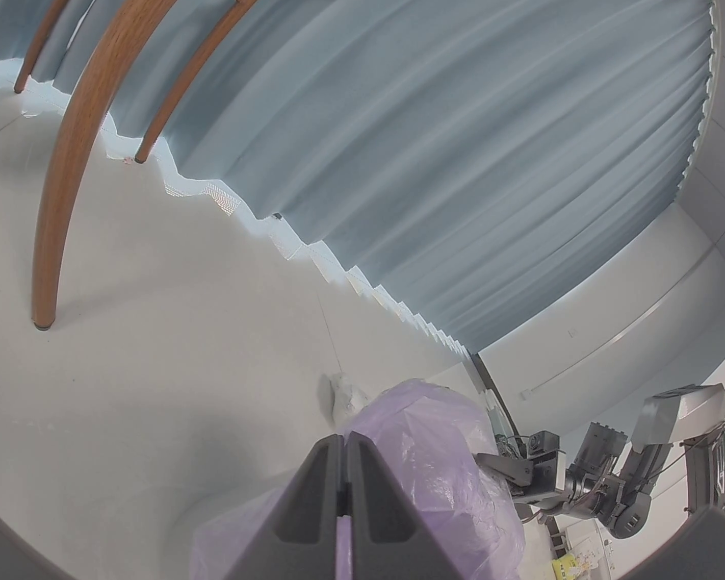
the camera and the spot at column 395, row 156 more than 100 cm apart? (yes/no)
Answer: No
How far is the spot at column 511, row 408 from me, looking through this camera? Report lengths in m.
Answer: About 2.242 m
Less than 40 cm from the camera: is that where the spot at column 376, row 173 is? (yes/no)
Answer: No
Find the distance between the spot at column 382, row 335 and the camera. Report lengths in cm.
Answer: About 93.9 cm
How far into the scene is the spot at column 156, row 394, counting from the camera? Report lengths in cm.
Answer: About 24.1 cm
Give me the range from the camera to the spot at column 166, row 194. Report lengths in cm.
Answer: About 44.2 cm
